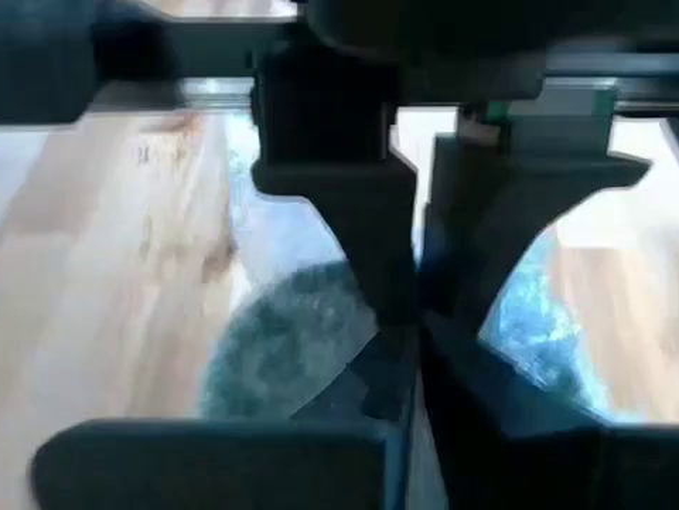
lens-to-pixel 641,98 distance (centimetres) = 8
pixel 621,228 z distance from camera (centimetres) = 24
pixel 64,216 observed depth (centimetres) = 26
